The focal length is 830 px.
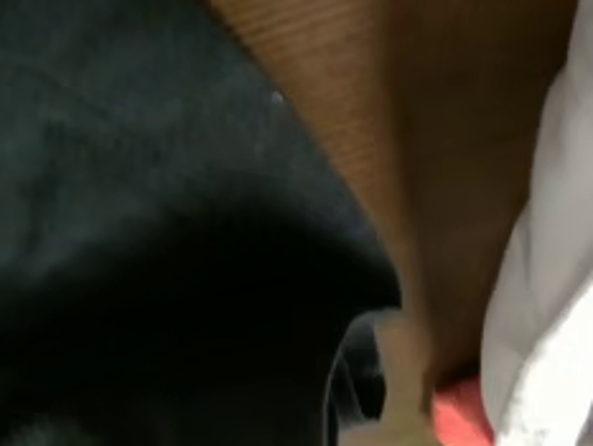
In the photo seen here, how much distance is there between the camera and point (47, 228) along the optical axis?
0.482ft

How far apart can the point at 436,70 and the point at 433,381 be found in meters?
0.098

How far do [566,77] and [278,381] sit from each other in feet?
0.241

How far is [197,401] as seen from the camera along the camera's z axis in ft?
0.491

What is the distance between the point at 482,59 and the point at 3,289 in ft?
0.319

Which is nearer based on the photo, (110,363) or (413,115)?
(413,115)

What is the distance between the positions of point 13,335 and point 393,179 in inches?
3.26

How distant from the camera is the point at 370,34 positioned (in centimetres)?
12.2

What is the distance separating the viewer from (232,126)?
0.132 metres

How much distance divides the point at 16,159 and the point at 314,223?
0.165 feet

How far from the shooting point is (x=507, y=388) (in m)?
0.165

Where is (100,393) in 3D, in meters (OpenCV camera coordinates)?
(-0.037, 0.033, 0.162)

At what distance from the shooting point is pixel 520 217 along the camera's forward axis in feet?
0.490

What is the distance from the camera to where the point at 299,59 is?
0.126m

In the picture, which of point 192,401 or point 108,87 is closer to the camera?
point 108,87

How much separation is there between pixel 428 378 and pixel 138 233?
86 millimetres

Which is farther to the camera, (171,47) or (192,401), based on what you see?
(192,401)

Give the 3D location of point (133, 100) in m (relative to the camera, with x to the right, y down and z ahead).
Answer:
(-0.024, -0.018, 0.127)

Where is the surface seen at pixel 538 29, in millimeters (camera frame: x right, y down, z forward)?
(36, -29, 119)

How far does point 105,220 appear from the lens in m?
0.147

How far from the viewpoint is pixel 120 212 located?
0.146 meters
